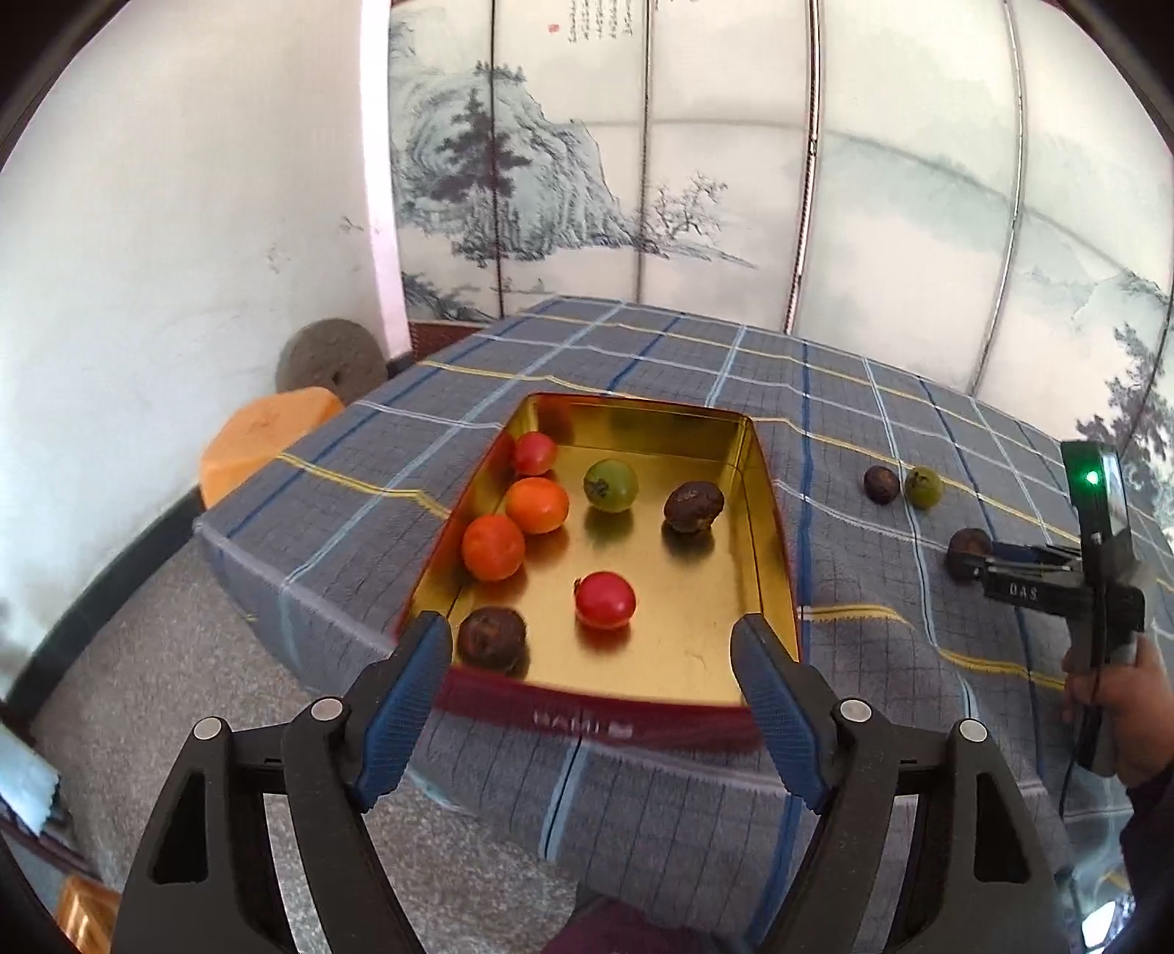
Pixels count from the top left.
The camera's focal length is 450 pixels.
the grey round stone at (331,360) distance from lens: 1382 mm
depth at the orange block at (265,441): 688 mm
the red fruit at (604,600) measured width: 32 mm
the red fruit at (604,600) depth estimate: 223 mm
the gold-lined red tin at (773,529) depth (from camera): 243 mm
